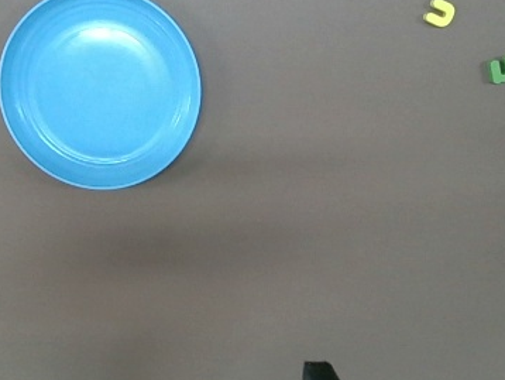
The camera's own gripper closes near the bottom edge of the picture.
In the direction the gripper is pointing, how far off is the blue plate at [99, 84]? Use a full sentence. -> To be level with the blue plate at [99, 84], the gripper must still advance 0.39 m.
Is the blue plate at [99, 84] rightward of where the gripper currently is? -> No.
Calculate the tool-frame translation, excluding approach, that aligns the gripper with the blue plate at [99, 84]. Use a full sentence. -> The sideways and vertical offset from the gripper's axis to the blue plate at [99, 84] is 0.07 m to the left and 0.11 m up.
